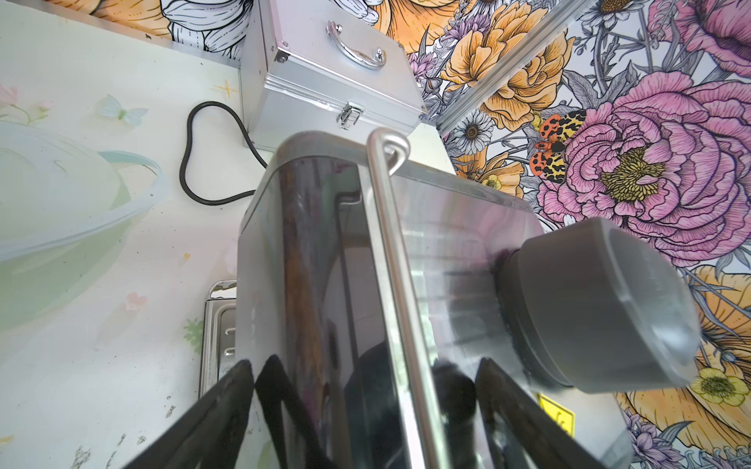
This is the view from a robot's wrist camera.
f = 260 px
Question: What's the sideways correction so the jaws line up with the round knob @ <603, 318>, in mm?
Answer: From here, 100 mm right.

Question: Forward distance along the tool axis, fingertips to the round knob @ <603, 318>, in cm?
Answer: 2.0 cm.

